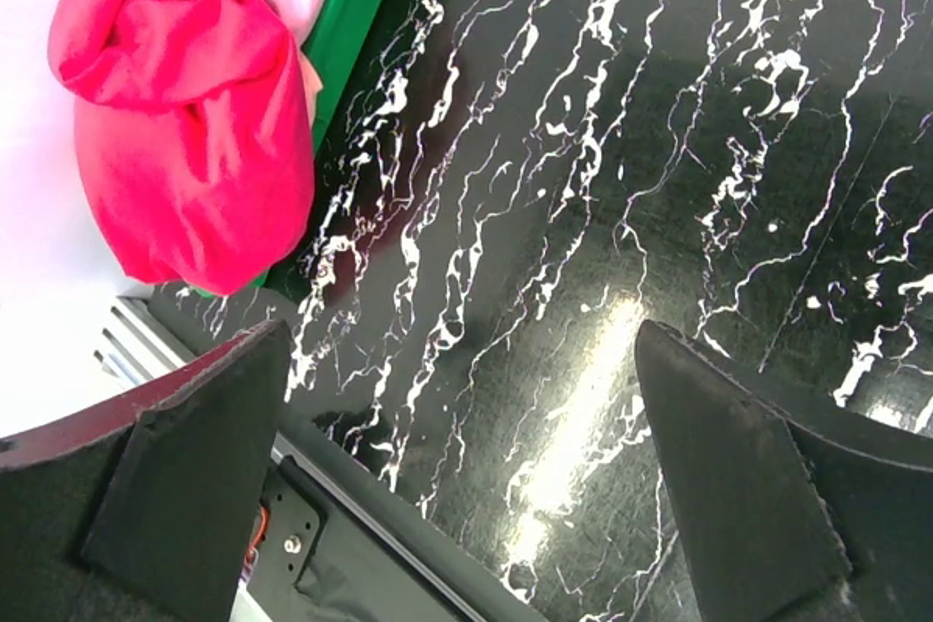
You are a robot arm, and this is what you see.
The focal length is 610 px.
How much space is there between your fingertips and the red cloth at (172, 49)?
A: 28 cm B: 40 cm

B

